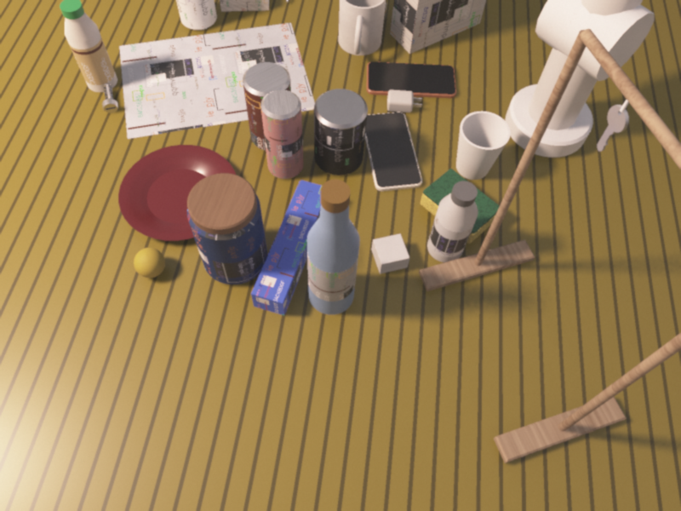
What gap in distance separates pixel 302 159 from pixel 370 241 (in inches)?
6.33

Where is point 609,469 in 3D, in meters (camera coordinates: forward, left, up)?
(0.698, -0.312, -0.249)

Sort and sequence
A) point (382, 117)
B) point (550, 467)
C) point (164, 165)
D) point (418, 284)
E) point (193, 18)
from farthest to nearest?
point (193, 18), point (382, 117), point (164, 165), point (418, 284), point (550, 467)

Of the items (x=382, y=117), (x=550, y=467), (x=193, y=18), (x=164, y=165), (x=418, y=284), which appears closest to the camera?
(x=550, y=467)

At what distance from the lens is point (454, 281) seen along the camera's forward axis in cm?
80.5

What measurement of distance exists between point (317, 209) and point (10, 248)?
0.422 metres

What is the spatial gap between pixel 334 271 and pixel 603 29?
1.470 feet

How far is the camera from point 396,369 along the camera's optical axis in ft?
2.463

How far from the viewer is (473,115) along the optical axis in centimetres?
86.1

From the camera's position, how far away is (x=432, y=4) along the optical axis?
3.177 feet

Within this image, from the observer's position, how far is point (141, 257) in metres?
0.775

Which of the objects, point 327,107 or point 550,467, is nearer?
point 550,467

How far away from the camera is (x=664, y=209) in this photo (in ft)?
2.910

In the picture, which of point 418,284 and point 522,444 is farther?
point 418,284

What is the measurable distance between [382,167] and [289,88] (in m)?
0.179

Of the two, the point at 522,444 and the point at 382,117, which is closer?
the point at 522,444

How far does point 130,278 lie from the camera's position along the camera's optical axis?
80.2 centimetres

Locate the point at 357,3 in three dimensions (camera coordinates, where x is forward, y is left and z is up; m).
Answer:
(1.024, -0.030, 0.429)

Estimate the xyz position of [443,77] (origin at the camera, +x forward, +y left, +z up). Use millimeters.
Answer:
(997, -172, 295)

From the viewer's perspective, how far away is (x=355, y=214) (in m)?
0.866

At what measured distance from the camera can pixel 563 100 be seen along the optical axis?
2.818 feet

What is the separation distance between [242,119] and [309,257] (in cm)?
35.8

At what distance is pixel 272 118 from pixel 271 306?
0.243m
